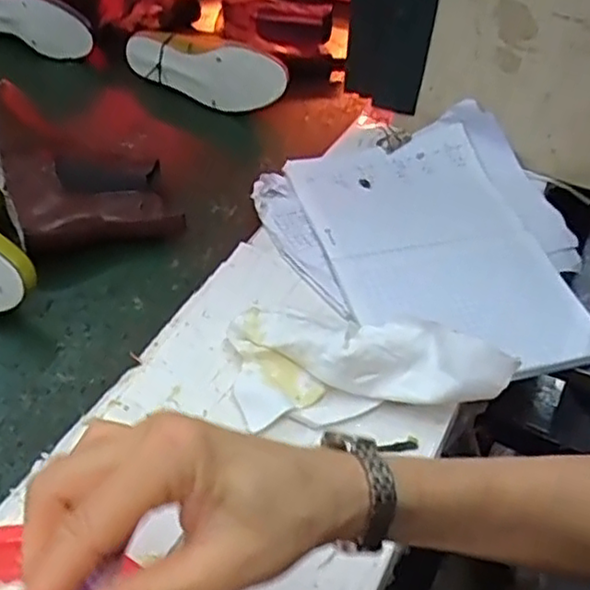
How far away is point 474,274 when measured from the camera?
0.640 m

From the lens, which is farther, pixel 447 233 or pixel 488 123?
pixel 488 123

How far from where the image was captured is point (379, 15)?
2.515ft

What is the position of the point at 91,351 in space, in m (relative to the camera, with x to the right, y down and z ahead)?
(-0.177, 0.049, 0.595)

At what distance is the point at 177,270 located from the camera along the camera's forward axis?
669mm

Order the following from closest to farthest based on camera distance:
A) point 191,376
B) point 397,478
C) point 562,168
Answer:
point 397,478 < point 191,376 < point 562,168

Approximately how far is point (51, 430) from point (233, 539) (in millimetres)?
322

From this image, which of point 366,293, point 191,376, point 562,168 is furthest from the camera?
point 562,168

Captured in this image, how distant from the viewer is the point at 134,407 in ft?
1.700

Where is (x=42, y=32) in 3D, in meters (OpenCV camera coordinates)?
(-0.349, -0.363, 0.941)

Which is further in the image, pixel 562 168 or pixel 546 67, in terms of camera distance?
pixel 562 168

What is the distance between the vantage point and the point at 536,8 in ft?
2.080

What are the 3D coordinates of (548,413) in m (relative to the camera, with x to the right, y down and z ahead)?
(0.251, 0.118, 0.686)

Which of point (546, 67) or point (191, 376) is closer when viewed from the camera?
point (191, 376)

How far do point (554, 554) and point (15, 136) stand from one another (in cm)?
61.7

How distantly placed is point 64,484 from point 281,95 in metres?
0.683

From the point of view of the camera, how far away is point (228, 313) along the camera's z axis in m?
0.585

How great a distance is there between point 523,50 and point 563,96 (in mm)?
61

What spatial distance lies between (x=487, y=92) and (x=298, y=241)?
27.3 centimetres

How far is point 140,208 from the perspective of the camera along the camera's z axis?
685mm

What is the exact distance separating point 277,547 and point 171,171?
0.615m

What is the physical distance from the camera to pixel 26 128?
0.714 m

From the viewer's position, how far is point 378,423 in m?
0.522
